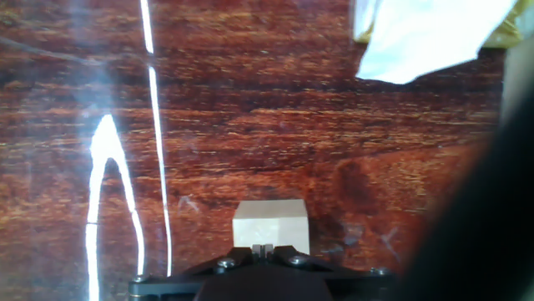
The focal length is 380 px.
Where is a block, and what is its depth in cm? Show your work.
Pixel: (269, 221)
Opposite edges: (233, 227), (308, 227)
Size in the image = 308 - 233 = 75 px
True size ≈ 5.7 cm
Distance from the camera = focal length × true size / size in the image = 380 × 5.7 / 75 = 28.9 cm
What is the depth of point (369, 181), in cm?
34.0
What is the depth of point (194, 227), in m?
0.345
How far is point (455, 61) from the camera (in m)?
0.257
